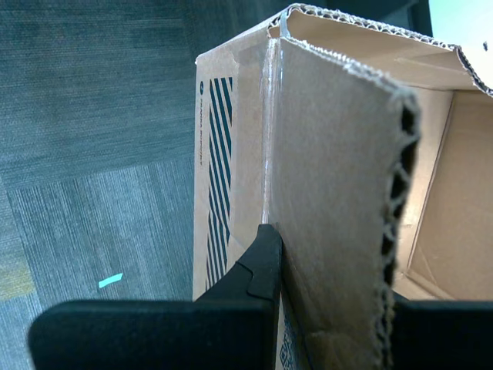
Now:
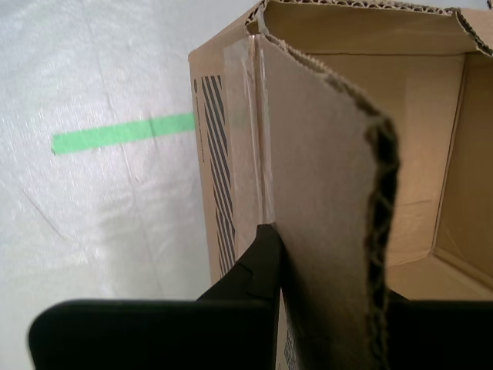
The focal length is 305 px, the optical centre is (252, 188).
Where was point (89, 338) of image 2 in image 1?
on the gripper
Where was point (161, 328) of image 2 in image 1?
on the gripper
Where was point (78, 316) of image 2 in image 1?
on the gripper
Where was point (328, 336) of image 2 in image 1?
on the gripper
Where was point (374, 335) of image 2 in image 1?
on the gripper
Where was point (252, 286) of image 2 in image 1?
on the gripper
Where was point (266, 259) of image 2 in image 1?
on the gripper
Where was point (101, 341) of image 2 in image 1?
on the gripper
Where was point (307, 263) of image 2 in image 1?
on the gripper
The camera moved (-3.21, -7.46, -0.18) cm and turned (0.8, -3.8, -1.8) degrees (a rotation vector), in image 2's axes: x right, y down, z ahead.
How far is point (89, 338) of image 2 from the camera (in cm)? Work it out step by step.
Match in image 1: it moves with the camera, so can't triangulate
Depth by eye ≈ 3.5 cm
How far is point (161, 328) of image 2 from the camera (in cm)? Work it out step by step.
Match in image 1: it moves with the camera, so can't triangulate
Depth by eye ≈ 3.4 cm
